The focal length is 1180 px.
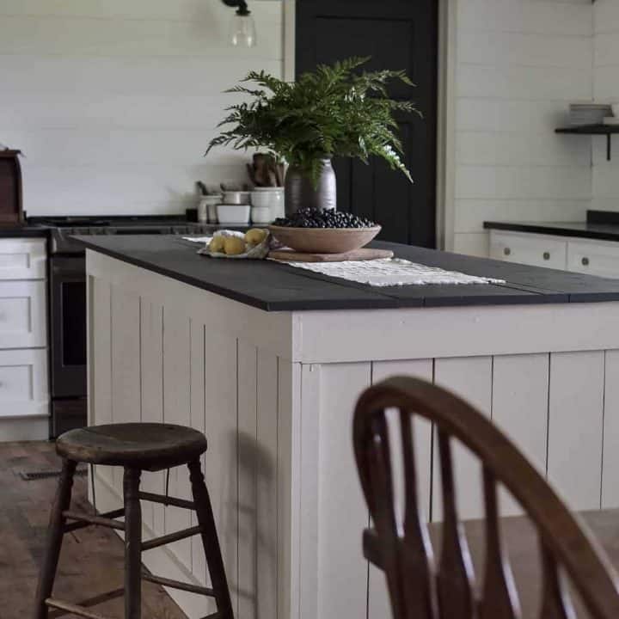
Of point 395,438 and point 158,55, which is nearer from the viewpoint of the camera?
point 395,438

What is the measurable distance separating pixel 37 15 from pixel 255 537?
3.41m

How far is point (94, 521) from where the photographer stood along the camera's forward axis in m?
2.58

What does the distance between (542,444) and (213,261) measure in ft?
3.56

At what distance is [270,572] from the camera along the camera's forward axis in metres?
2.46

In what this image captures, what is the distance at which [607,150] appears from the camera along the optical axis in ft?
19.5

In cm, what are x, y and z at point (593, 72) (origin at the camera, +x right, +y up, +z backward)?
(144, 120, -599)

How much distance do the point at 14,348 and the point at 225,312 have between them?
2447 mm

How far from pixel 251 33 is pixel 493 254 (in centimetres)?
161

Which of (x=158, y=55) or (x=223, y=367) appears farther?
(x=158, y=55)

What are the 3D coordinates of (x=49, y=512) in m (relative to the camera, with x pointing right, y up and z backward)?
(-0.87, -0.68, -3.93)

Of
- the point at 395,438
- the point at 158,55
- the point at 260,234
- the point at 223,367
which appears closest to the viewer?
the point at 395,438

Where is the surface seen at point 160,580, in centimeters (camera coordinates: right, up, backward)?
(-33, -61, -264)

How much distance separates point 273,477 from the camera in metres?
2.39

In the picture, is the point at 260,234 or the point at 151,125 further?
the point at 151,125

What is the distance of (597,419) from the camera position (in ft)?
8.09

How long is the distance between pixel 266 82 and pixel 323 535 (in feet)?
4.86

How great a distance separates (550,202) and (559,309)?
3.79 m

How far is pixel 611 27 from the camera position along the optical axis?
19.1ft

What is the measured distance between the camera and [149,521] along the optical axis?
3.41 metres

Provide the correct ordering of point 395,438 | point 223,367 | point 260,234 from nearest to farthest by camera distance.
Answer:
point 395,438 < point 223,367 < point 260,234

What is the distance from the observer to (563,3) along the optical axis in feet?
19.4

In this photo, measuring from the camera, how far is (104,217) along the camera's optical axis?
213 inches
